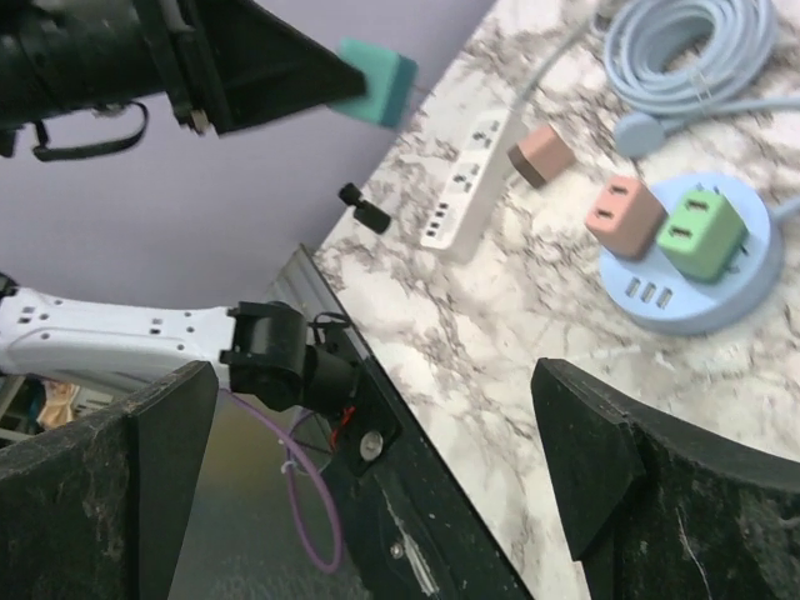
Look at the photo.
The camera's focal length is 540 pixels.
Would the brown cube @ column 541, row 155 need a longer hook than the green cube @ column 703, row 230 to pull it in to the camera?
yes
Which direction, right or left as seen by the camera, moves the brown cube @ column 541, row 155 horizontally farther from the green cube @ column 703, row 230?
left
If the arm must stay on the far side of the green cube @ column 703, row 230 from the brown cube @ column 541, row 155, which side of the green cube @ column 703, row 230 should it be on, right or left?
right
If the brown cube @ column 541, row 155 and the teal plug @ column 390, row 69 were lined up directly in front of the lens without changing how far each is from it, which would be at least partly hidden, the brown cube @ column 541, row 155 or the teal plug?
the brown cube
